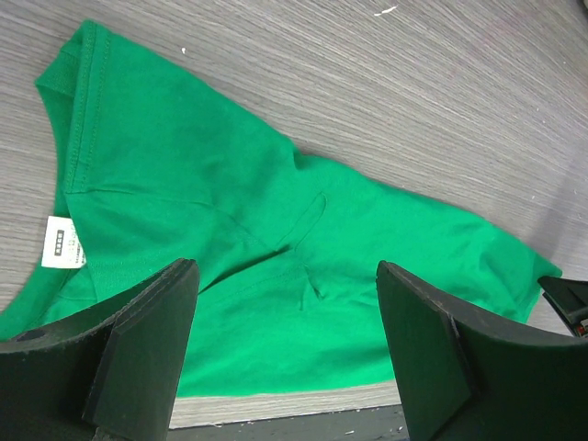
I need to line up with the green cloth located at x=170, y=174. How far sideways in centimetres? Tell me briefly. Best guess: 7.3 cm left.
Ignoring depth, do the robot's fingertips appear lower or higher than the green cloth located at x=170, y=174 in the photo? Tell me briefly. The robot's fingertips are lower in the photo.
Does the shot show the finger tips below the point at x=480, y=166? Yes.
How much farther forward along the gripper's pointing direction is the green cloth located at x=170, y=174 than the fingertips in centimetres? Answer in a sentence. It's 8.5 cm.
